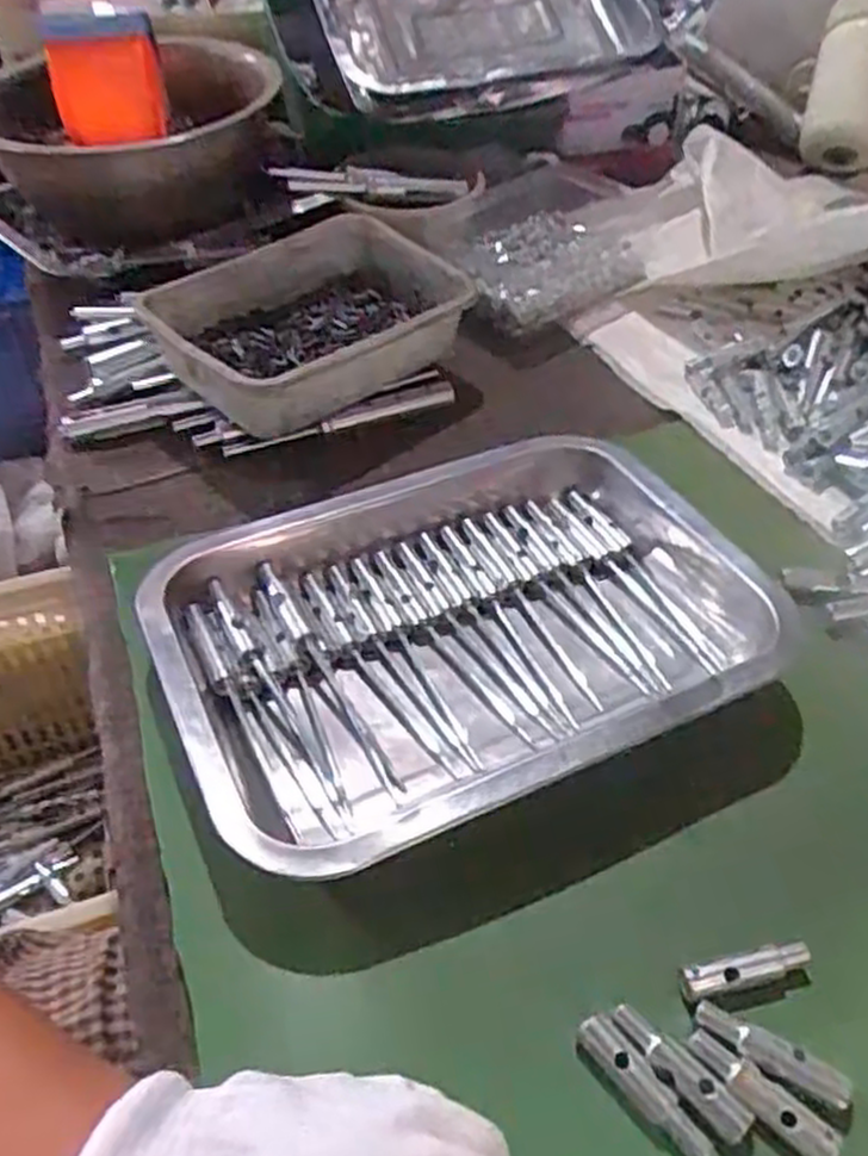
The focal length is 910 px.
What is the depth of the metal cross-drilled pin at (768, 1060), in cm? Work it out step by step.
Edge pixels: (696, 1011), (852, 1101)
Physical size ≈ 5.9 cm
Apparent size = sqrt((852 - 696)^2 + (1101 - 1011)^2) = 180 px
Distance from the camera = focal length * physical size / apparent size = 910 * 5.9 / 180 = 29.8 cm
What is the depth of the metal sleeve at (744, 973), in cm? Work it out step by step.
Edge pixels: (681, 989), (811, 955)
Physical size ≈ 4.7 cm
Apparent size = sqrt((811 - 681)^2 + (989 - 955)^2) = 134 px
Distance from the camera = focal length * physical size / apparent size = 910 * 4.7 / 134 = 31.9 cm
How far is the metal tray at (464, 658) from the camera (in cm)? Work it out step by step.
Edge pixels: (187, 765), (749, 555)
Physical size ≈ 27.2 cm
Apparent size = sqrt((749 - 187)^2 + (765 - 555)^2) = 600 px
Distance from the camera = focal length * physical size / apparent size = 910 * 27.2 / 600 = 41.3 cm
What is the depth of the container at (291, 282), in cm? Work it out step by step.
Edge pixels: (182, 384), (463, 273)
Physical size ≈ 18.5 cm
Apparent size = sqrt((463 - 182)^2 + (384 - 273)^2) = 302 px
Distance from the camera = focal length * physical size / apparent size = 910 * 18.5 / 302 = 55.7 cm
